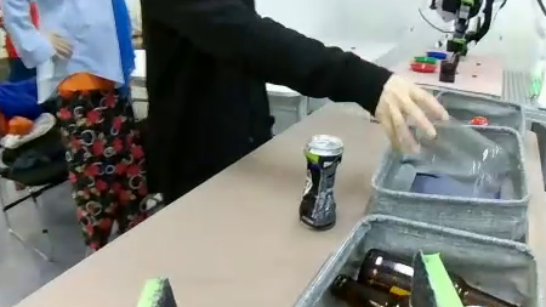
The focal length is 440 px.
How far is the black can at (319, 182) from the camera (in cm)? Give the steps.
Physical size: about 13.4 cm
Endpoints: (315, 228), (325, 136)
Size in pixels = sqrt((325 - 315)^2 + (228 - 136)^2) = 93 px
Depth = focal length * physical size / size in pixels = 440 * 13.4 / 93 = 63.4 cm
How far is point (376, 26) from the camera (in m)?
3.433
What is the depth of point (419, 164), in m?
0.802
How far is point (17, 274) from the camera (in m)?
1.705
